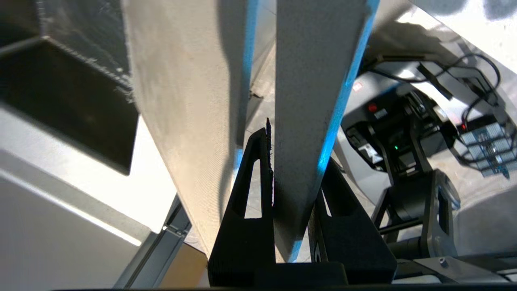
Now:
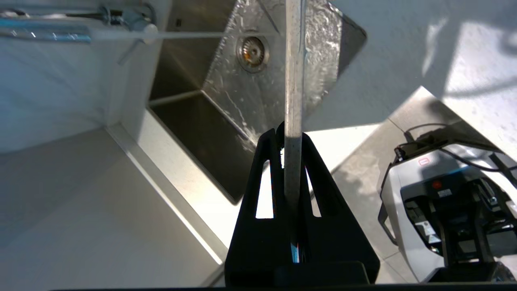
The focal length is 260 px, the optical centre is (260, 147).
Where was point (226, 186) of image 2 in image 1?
[112, 155]
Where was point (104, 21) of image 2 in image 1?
out of view
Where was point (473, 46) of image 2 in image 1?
out of view
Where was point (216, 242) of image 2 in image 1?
[131, 223]
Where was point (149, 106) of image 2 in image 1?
out of view
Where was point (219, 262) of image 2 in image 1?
[141, 243]
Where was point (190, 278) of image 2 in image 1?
[107, 275]
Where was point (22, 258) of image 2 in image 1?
out of view
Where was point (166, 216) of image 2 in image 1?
[52, 215]
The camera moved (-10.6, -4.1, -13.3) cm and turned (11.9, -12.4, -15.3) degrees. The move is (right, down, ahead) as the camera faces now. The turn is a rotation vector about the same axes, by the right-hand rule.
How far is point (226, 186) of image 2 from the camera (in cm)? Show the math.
Same point in image 1: (112, 155)
Lens distortion: small
With the camera's turn undone = (112, 155) rotated by (-11.9, 12.4, 15.3) degrees = (173, 177)
Shift in x = 173 - 226 = -53 px
Pixels from centre = 173 - 260 = -87 px
Depth = (focal length * move right - pixels from centre * move ahead) / shift = (260 * (-10.6) - (-87) * (-13.3)) / (-53) = (-2756 - 1157.1) / (-53) = -3913.1 / (-53) = 73.8 cm
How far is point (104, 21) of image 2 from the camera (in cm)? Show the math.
Same point in image 1: out of view, so can't triangulate
Estimated depth: about 54.7 cm
